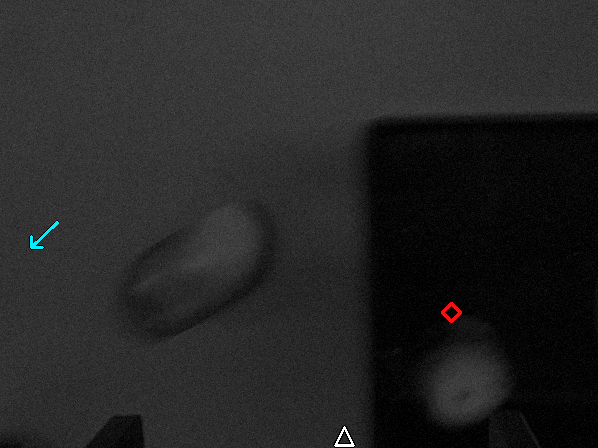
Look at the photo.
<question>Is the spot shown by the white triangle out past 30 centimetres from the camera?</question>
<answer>yes</answer>
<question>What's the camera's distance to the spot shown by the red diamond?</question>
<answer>Roughly 44.0 centimetres from the viewpoint.</answer>
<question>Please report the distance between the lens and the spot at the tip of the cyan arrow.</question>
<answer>Somewhere near 47.9 centimetres.</answer>
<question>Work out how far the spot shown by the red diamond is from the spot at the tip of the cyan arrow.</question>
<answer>Straight line: 33.0 centimetres.</answer>
